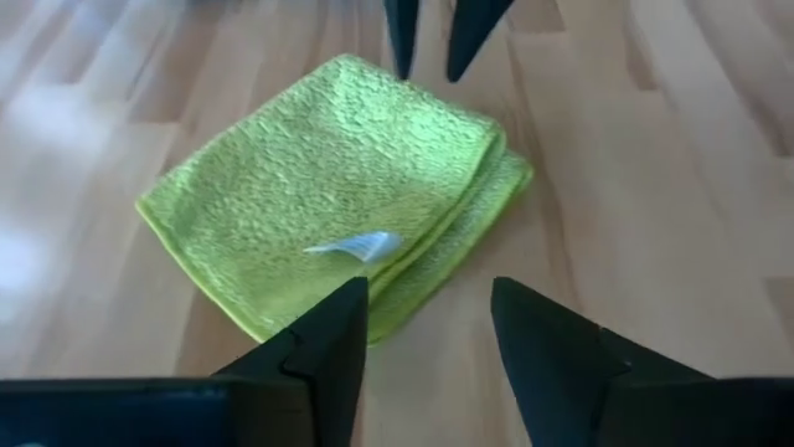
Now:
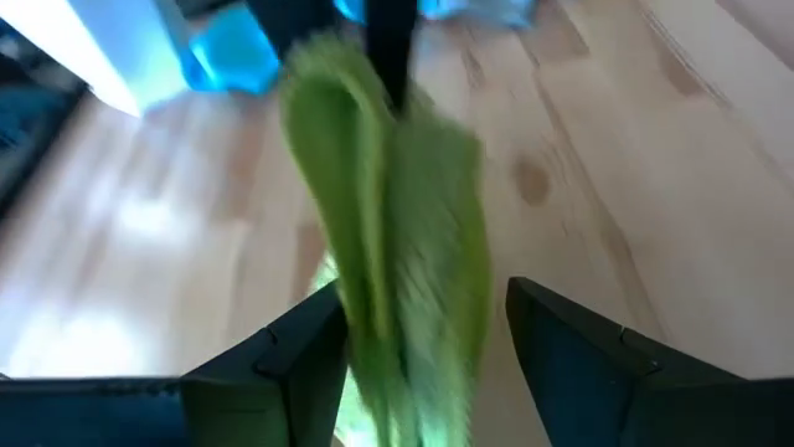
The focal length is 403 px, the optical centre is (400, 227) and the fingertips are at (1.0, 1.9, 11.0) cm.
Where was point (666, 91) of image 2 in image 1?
[625, 82]
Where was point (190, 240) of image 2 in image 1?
[108, 137]
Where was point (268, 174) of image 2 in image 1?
[211, 82]
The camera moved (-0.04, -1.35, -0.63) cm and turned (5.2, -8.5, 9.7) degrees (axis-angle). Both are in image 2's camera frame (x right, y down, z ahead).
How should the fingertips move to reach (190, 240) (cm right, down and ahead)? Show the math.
In image 1: (108, 137)
Lens distortion: small
Corrected for the turn = (108, 137) rotated by (-5.2, 8.5, -9.7) degrees = (186, 221)
Shift in y = 221 - 240 = -19 px
Pixels from centre = 221 - 227 = -6 px
Depth = (focal length × move down - pixels from centre × move ahead) / shift = (403 × (-1.35) - (-6) × (-0.63)) / (-19) = (-544.05 - 3.78) / (-19) = -547.83 / (-19) = 28.8 cm
Right of the camera = (x - centre x) × depth / focal length = (190 - 400) × 28.8 / 403 = -15.0 cm
Down from the camera = (y - centre y) × depth / focal length = (240 - 227) × 28.8 / 403 = 0.9 cm
Offset = (right, down, depth) - fingertips = (-15.0, 0.9, 28.8) - (1.0, 1.9, 11.0) = (-16.0, -1.0, 17.8) cm
Between the fingers? no
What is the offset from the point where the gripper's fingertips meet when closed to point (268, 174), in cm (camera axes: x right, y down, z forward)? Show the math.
In image 1: (211, 82)
Lens distortion: small
Corrected for the turn = (211, 82) rotated by (-5.2, 8.5, -9.7) degrees = (266, 155)
Shift in y = 155 - 174 = -19 px
Pixels from centre = 155 - 227 = -72 px
Depth = (focal length × move down - pixels from centre × move ahead) / shift = (403 × (-1.35) - (-72) × (-0.63)) / (-19) = (-544.05 - 45.36) / (-19) = -589.41 / (-19) = 31.0 cm
Right of the camera = (x - centre x) × depth / focal length = (268 - 400) × 31.0 / 403 = -10.2 cm
Down from the camera = (y - centre y) × depth / focal length = (174 - 227) × 31.0 / 403 = -4.1 cm
Offset = (right, down, depth) - fingertips = (-10.2, -4.1, 31.0) - (1.0, 1.9, 11.0) = (-11.2, -6.0, 20.0) cm
Between the fingers? no
